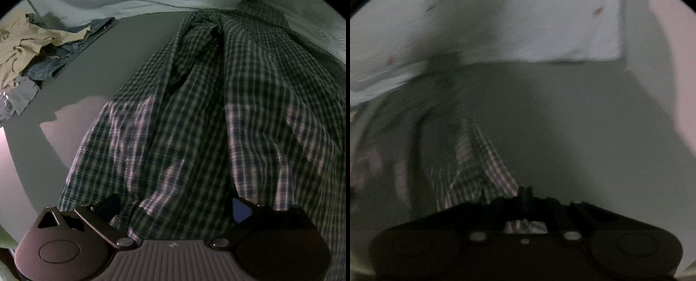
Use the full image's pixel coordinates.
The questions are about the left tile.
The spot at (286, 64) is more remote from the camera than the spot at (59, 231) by 16 cm.
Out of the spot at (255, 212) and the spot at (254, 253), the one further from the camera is the spot at (255, 212).
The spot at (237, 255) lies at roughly 5 cm from the camera.
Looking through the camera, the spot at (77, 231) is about 6 cm away.
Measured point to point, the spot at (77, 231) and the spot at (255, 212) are 10 cm apart.
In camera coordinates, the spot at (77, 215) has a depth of 8 cm.
